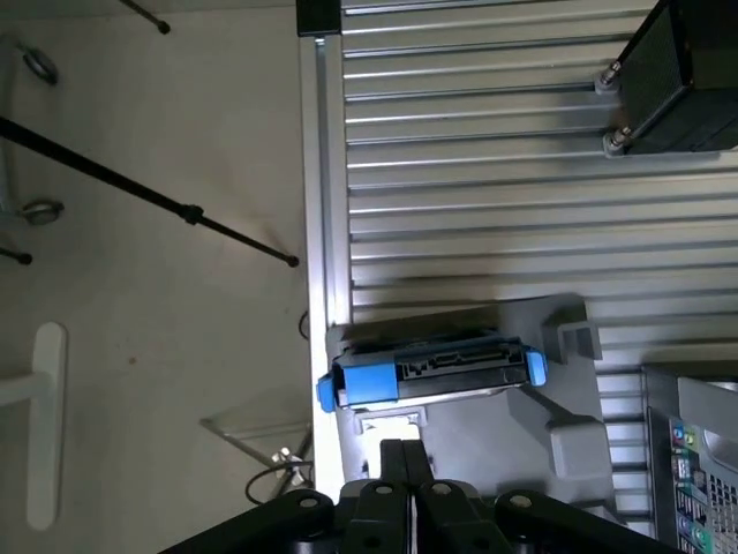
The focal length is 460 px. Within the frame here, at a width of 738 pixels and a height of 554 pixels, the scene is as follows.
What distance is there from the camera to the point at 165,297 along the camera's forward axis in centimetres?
124.4

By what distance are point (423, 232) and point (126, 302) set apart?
112.8 cm

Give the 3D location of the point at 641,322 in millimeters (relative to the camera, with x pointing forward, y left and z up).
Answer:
(373, -227, -33)

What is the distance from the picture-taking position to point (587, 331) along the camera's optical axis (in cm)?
33.8

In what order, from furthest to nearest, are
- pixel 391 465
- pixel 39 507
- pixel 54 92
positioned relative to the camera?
pixel 54 92, pixel 39 507, pixel 391 465

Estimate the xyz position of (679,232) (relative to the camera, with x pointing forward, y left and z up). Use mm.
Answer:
(373, -259, 41)

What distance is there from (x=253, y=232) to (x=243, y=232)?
0.03m

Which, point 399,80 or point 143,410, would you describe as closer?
point 399,80

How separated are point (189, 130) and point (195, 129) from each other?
1.7 centimetres

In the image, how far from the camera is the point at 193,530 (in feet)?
3.99

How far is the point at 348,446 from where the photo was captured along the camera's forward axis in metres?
0.38

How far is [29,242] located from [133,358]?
453 mm

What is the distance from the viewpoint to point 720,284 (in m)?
0.37

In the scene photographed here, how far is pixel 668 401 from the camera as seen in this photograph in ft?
1.07

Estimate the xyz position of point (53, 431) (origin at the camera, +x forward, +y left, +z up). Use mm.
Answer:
(1205, 845, -399)

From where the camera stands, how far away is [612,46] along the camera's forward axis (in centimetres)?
38.1

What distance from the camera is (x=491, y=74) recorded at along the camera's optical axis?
0.39 m

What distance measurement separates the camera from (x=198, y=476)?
1.22 m

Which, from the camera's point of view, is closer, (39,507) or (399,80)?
(399,80)

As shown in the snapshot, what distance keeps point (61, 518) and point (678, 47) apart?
161.6cm

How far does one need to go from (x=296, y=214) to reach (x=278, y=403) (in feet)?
1.66

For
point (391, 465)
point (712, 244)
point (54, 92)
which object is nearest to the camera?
point (391, 465)

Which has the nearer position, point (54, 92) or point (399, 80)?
point (399, 80)
